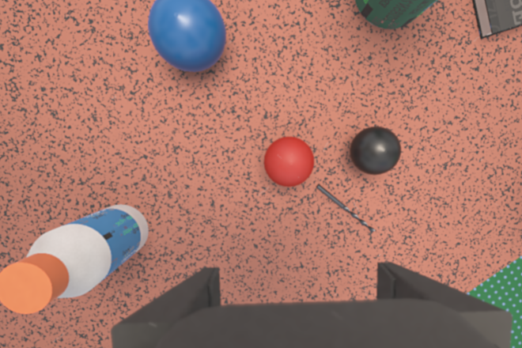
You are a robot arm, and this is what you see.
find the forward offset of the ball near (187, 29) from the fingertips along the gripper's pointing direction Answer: 0.083m.
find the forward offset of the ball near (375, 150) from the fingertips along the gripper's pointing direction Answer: 0.099m.
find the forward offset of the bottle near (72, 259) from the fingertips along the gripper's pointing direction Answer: 0.053m.
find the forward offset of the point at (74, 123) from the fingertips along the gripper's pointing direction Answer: 0.135m.
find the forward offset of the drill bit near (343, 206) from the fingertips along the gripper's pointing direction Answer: 0.135m.
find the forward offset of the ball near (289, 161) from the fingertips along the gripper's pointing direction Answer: 0.095m.
